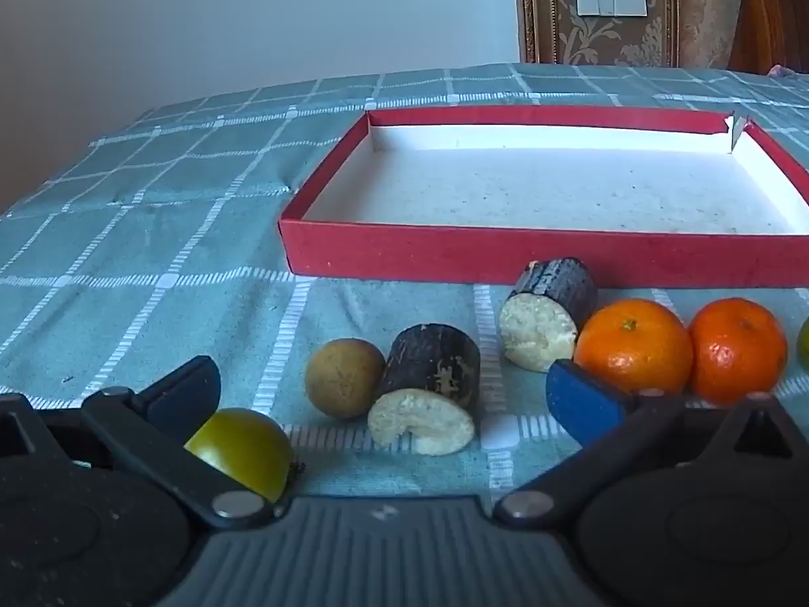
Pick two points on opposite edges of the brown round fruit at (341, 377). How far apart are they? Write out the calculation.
Real size ~ 3.0 cm
Edges: (330, 415), (354, 338)
Apparent size = sqrt((354 - 330)**2 + (415 - 338)**2) = 81 px
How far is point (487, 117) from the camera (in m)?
0.38
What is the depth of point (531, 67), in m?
0.63
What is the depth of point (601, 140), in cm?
35.8
